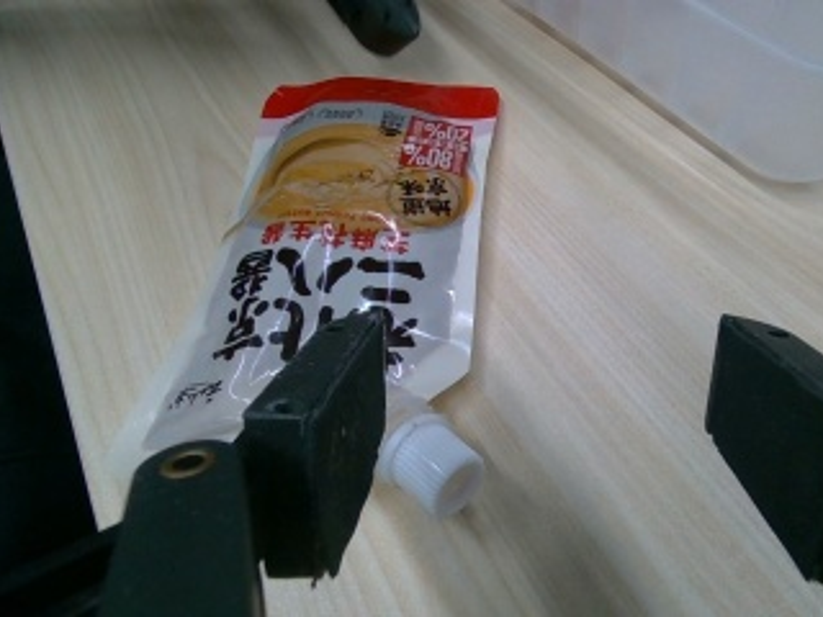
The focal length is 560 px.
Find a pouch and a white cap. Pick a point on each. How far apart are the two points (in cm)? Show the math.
Pouch: at (348, 232), depth ≈ 17.4 cm
White cap: at (433, 469), depth ≈ 13.4 cm
Gap across the image ≈ 6.9 cm
Depth gap = 17.4 − 13.4 = 4.0 cm
Straight-line distance = √(gap across the image² + depth gap²) = √(6.9² + 4.0²) = 8.0 cm
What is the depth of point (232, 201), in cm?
20.9
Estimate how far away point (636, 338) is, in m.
0.164
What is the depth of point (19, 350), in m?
0.224
